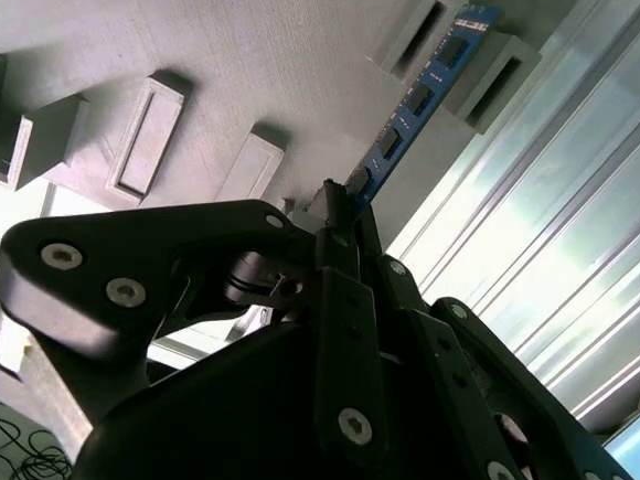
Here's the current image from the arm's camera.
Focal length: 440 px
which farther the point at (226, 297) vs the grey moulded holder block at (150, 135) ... grey moulded holder block at (150, 135)
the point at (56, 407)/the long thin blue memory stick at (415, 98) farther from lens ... long thin blue memory stick at (415, 98)
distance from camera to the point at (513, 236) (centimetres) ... 23.5
